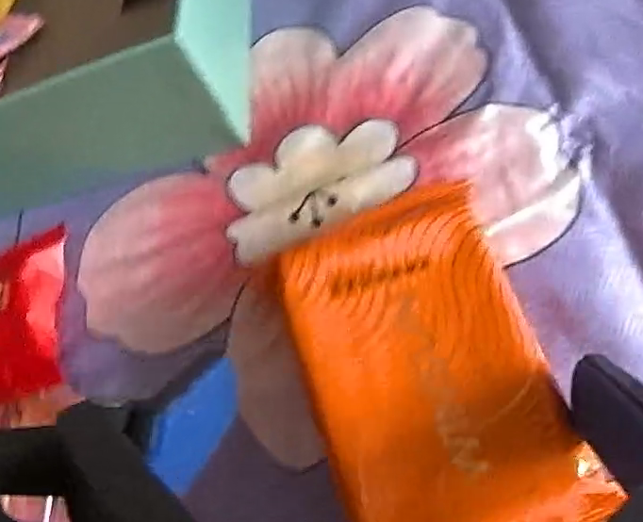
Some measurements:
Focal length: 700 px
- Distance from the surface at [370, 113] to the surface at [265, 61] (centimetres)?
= 5.7
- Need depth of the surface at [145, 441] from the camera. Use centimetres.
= 9.7
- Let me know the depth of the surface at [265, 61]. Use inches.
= 10.4
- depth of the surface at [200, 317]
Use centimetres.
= 21.6
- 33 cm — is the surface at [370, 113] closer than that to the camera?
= yes
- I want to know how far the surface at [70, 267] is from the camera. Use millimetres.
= 245
